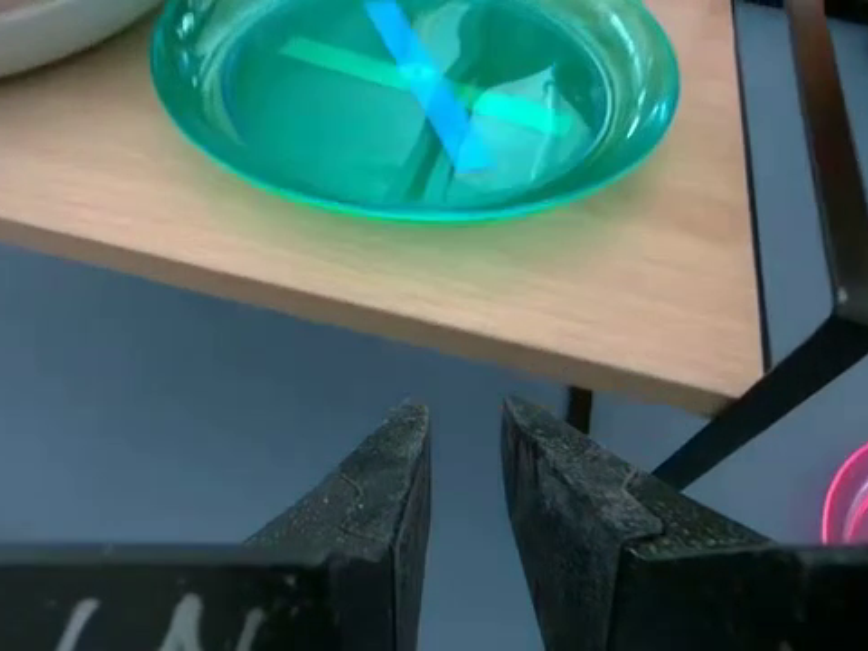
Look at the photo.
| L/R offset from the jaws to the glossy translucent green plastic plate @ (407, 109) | left: 1.3 cm |
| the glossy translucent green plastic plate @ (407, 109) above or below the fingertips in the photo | above |
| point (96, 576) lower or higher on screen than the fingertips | lower |
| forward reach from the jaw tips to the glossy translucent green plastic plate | 9.0 cm |
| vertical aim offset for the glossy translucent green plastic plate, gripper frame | up: 5.8 cm |
